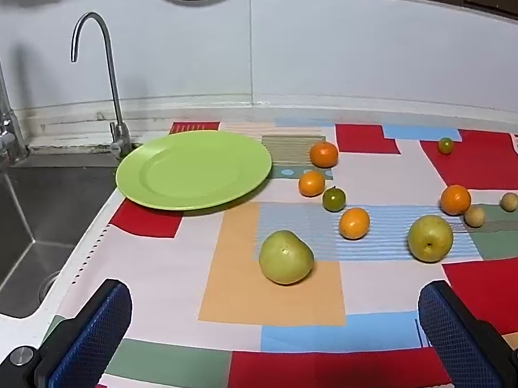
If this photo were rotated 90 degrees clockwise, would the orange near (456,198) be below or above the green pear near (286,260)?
below
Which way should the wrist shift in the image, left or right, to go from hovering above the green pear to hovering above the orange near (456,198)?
right
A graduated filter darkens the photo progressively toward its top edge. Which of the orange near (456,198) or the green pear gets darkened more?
the orange
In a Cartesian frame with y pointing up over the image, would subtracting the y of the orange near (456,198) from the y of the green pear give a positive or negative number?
negative
